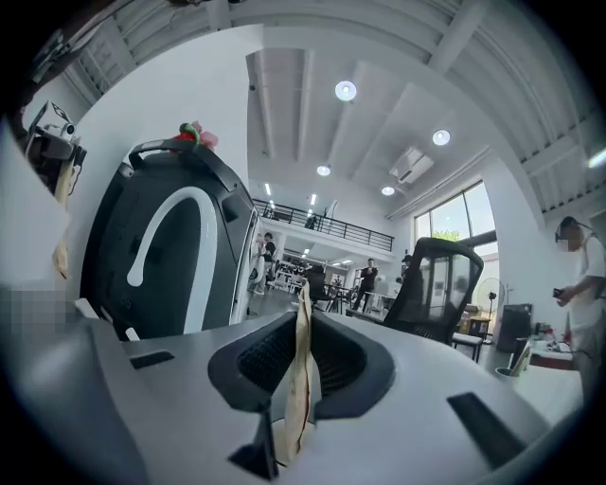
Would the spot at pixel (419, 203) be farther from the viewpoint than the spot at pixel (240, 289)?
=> Yes
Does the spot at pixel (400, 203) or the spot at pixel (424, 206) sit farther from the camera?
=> The spot at pixel (400, 203)
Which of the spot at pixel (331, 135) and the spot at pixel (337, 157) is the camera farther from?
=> The spot at pixel (337, 157)
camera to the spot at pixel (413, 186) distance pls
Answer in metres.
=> 5.00 meters
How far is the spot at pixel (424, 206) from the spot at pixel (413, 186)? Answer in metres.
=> 1.02 meters
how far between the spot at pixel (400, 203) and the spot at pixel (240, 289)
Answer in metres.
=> 7.28 meters
